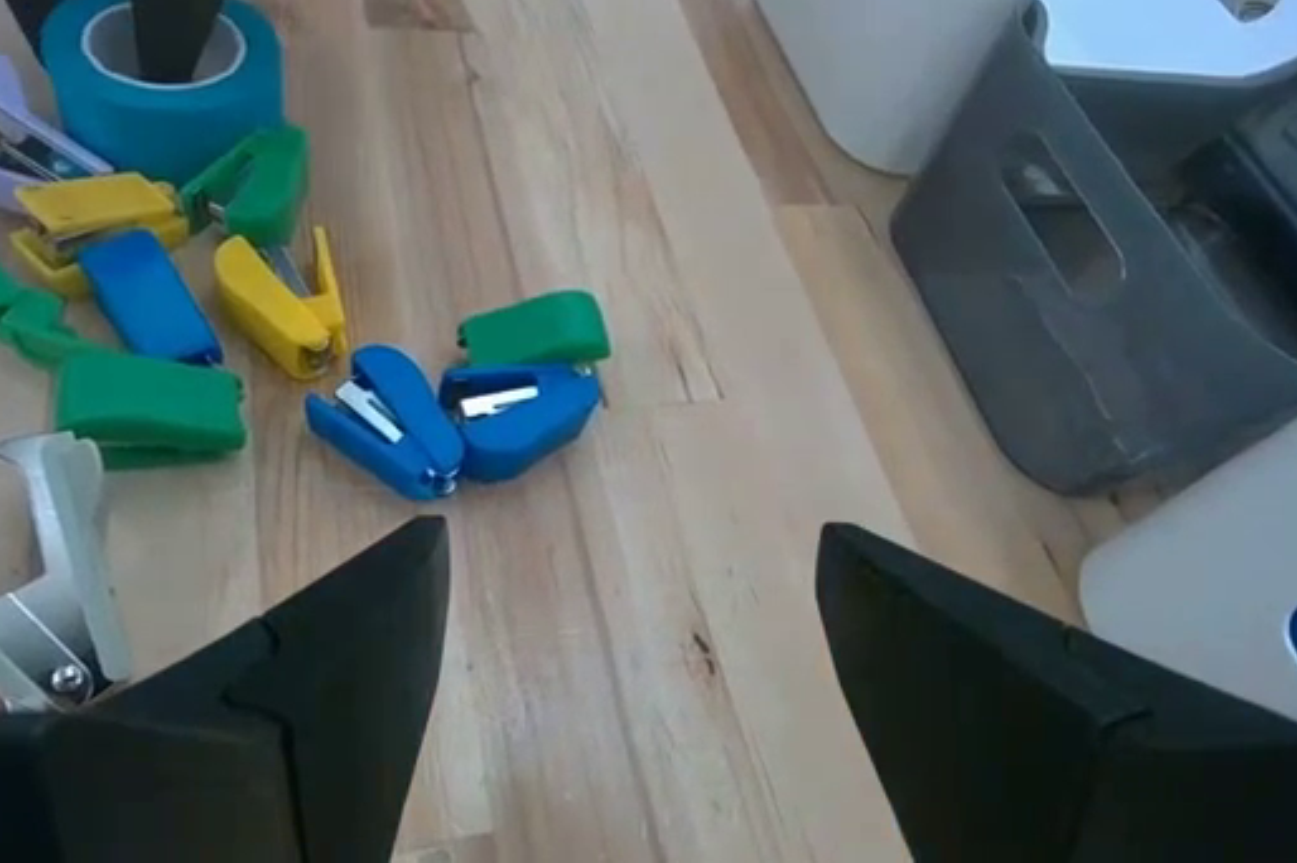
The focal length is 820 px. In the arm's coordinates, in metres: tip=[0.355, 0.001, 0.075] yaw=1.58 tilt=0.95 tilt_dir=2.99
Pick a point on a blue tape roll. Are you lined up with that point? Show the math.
Blue tape roll: at (157, 127)
Where the gripper would land, going straight down: (516, 708)
Gap right in the picture ≈ -0.107 m
Gap up in the picture ≈ 0.136 m
Picture right, in the arm's axes = (cos(yaw), sin(yaw)) = (cos(1.58), sin(1.58)) = (-0.009, 1.000)
Picture up, in the arm's axes = (-sin(yaw), cos(yaw)) = (-1.000, -0.009)
Move = gap right × picture right + gap up × picture up = -0.107 × (-0.009, 1.000) + 0.136 × (-1.000, -0.009) = (-0.135, -0.108) m
Goal = tip + move = (0.355, 0.001) + (-0.135, -0.108) = (0.220, -0.107) m
Distance to move = √((-0.135)² + (-0.108)²) = 0.173 m
Lined up (within 0.02 m)? 0.173 ≥ 0.02, so no
